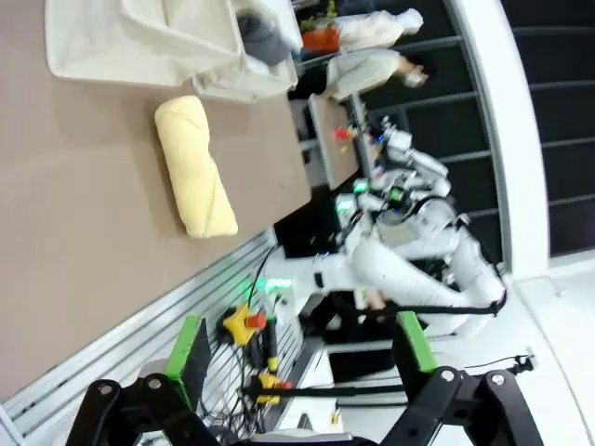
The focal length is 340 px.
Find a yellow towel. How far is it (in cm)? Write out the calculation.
Location: (205, 209)
Endpoints: (170, 176), (214, 163)
Apparent size = sqrt((214 - 170)**2 + (176 - 163)**2) = 46 px
True size ~ 6.9 cm
Distance = focal length * true size / apparent size = 340 * 6.9 / 46 = 51.0 cm
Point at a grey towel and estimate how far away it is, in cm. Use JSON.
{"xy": [265, 45], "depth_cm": 63.3}
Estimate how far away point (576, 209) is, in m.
3.553
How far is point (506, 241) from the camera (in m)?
4.016
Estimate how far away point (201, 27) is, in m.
0.491
